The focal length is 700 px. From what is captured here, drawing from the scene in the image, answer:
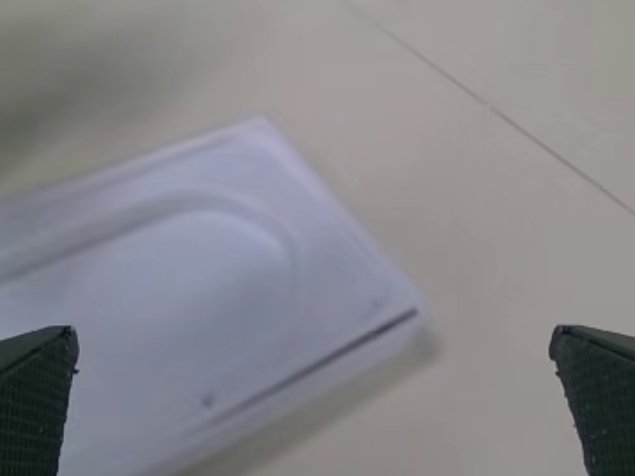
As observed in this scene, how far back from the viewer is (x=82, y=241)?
0.646 ft

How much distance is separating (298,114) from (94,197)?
0.085 metres

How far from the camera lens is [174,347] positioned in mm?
179

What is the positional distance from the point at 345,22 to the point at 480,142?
0.087 metres

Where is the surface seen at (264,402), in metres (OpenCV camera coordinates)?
(-0.013, 0.042, 0.174)

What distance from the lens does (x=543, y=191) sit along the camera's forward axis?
0.867ft

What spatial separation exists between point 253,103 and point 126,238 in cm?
8.2

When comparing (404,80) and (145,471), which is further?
(404,80)

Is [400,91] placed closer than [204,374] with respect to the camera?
No

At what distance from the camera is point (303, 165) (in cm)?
23.9

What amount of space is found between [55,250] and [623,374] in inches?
6.05

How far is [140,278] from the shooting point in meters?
0.191

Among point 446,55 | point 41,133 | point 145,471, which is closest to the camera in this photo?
point 145,471

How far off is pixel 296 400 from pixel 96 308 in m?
0.058

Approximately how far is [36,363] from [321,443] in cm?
10.2

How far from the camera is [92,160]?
0.221m

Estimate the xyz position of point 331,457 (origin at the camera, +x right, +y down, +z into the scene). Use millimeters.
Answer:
(3, 54, 169)

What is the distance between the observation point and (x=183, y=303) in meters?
0.189

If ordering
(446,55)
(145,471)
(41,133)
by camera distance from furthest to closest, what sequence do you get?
(446,55) → (41,133) → (145,471)

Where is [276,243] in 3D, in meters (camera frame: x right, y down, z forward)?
(-0.012, 0.002, 0.211)

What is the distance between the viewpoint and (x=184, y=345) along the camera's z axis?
0.179m

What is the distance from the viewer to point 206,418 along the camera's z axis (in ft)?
0.550

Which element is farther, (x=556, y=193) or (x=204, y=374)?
(x=556, y=193)
